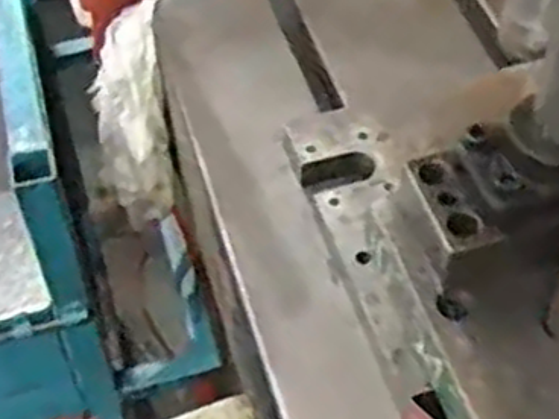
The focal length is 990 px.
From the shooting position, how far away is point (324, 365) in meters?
0.736

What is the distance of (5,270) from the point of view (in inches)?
51.46

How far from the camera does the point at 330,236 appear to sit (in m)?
0.756

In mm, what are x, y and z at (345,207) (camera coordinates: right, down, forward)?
(51, -2, 761)

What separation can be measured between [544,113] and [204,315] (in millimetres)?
727

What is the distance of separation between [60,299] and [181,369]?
0.234 m

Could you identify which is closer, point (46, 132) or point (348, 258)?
point (348, 258)

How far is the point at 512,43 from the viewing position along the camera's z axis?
938mm

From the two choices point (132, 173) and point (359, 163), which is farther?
point (132, 173)

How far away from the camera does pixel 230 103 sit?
0.895 m

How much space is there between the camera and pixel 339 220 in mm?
754

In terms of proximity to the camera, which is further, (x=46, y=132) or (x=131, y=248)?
(x=131, y=248)

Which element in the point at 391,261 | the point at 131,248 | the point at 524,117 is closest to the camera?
the point at 524,117

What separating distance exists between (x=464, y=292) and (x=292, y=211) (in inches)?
9.16

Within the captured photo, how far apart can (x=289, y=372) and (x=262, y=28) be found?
0.330m

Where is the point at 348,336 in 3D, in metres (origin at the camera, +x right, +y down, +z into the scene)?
(0.051, 0.094, 0.737)

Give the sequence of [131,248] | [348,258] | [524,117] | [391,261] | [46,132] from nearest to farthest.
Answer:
[524,117]
[391,261]
[348,258]
[46,132]
[131,248]

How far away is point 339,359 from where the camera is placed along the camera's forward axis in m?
0.735

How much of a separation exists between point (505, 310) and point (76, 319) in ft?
1.804

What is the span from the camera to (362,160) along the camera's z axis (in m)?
0.794

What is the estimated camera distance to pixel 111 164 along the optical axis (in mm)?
990

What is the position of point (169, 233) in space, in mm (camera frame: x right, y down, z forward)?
(-149, 32, 1328)

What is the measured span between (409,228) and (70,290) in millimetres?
474
